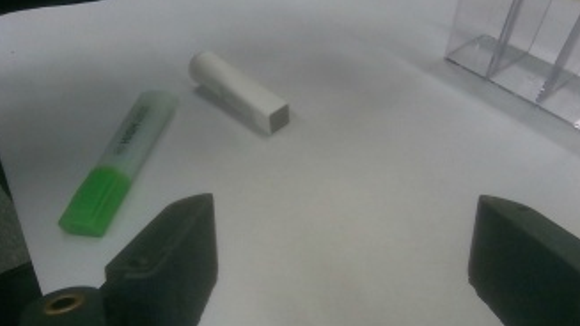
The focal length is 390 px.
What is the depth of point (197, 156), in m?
0.253
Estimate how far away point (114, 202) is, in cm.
22.5
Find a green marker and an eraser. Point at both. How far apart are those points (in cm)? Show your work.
Green marker: pixel (100, 194), depth ≈ 22.1 cm
Eraser: pixel (254, 101), depth ≈ 25.8 cm
Offset in the image plane ≈ 10.4 cm
Depth offset = 25.8 - 22.1 = 3.7 cm
Total distance = sqrt(offset in the image plane^2 + depth offset^2) = sqrt(10.4^2 + 3.7^2) = 11.0 cm
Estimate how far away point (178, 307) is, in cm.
7.4
